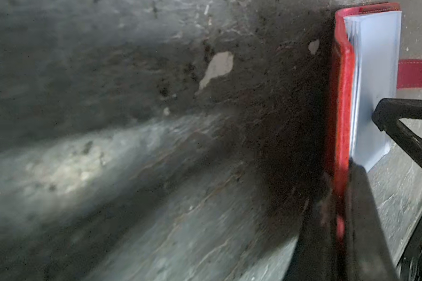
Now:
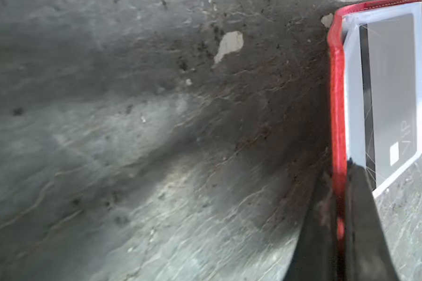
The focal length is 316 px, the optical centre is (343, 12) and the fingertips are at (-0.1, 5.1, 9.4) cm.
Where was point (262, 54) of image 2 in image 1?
[249, 80]
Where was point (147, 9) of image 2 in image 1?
[133, 15]
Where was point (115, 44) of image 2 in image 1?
[85, 58]
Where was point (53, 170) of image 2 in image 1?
out of view
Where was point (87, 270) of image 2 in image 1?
out of view
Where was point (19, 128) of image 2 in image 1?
out of view
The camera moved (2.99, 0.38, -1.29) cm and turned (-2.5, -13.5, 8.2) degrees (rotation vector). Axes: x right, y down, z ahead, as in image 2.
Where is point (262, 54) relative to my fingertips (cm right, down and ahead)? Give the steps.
Match in image 1: (249, 80)
Lens distortion: small
Without the rotation = (249, 80) rotated by (2.5, 13.5, -8.2) degrees = (335, 70)
Disparity in x = 335 - 262 = 73 px
Pixels from centre = 335 - 343 = -8 px
Depth = (focal length * move right - pixels from centre * move ahead) / disparity = (316 * 2.99 - (-8) * (-1.29)) / 73 = (944.84 - 10.32) / 73 = 934.52 / 73 = 12.8 cm
Right of the camera = (x - centre x) * depth / focal length = (262 - 343) * 12.8 / 316 = -3.3 cm
Down from the camera = (y - centre y) * depth / focal length = (54 - 12) * 12.8 / 316 = 1.7 cm
Offset = (right, down, depth) - fingertips = (-3.3, 1.7, 12.8) - (-0.1, 5.1, 9.4) = (-3.2, -3.4, 3.4) cm
Between the fingers? no
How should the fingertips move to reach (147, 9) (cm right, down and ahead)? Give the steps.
Match in image 1: (133, 15)
Lens distortion: small
Without the rotation = (133, 15) rotated by (2.5, 13.5, -8.2) degrees = (229, 23)
Disparity in x = 229 - 147 = 82 px
Pixels from centre = 229 - 343 = -114 px
Depth = (focal length * move right - pixels from centre * move ahead) / disparity = (316 * 2.99 - (-114) * (-1.29)) / 82 = (944.84 - 147.06) / 82 = 797.78 / 82 = 9.7 cm
Right of the camera = (x - centre x) * depth / focal length = (147 - 343) * 9.7 / 316 = -6.0 cm
Down from the camera = (y - centre y) * depth / focal length = (9 - 12) * 9.7 / 316 = -0.1 cm
Offset = (right, down, depth) - fingertips = (-6.0, -0.1, 9.7) - (-0.1, 5.1, 9.4) = (-5.9, -5.2, 0.3) cm
Between the fingers? no
